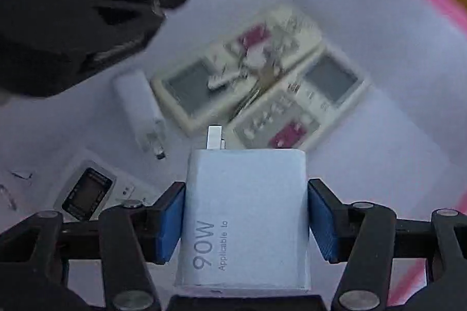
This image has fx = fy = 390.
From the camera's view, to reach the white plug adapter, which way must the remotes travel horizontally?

left

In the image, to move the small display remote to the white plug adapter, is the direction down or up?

up

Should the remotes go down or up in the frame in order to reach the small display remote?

down

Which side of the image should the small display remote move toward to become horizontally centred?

right

